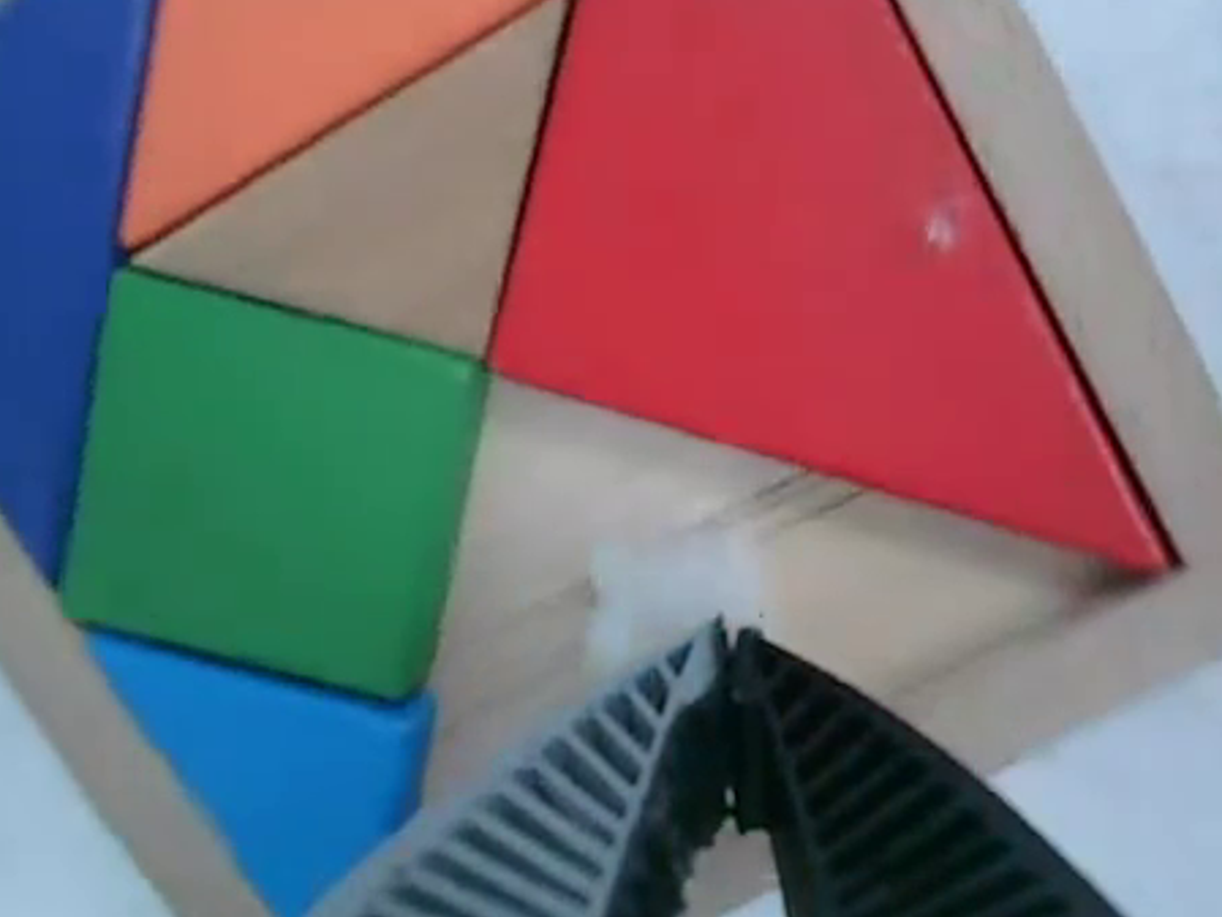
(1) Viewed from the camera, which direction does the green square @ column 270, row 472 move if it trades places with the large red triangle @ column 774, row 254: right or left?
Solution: right
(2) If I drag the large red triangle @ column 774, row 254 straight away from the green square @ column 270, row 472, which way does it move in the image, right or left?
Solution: right
